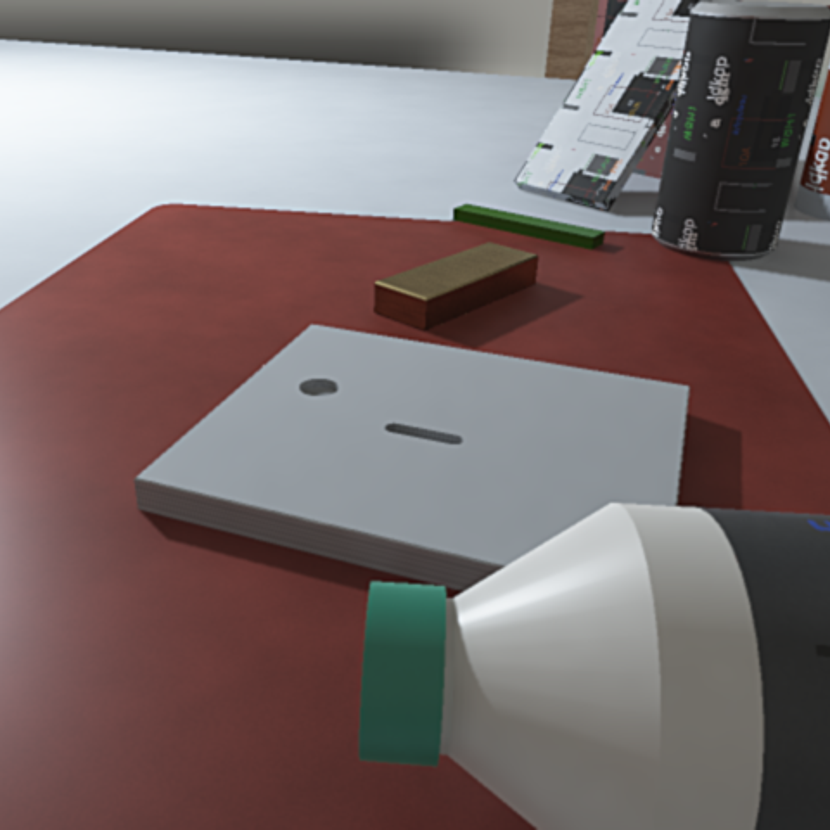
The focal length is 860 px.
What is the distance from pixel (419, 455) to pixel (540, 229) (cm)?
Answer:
27 cm
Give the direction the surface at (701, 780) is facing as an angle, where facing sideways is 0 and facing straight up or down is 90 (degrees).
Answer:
23 degrees
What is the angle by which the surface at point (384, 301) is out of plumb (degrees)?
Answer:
0 degrees
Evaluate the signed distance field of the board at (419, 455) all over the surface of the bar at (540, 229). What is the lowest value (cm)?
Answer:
18 cm
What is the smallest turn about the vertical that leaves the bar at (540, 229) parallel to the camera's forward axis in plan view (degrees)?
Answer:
57 degrees
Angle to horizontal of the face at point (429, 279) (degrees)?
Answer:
0 degrees
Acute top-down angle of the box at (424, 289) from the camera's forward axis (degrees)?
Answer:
39 degrees
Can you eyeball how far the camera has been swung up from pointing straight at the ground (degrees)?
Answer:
62 degrees
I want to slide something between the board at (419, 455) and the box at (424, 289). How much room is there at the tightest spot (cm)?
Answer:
3 cm
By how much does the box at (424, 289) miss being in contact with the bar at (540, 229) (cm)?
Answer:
7 cm
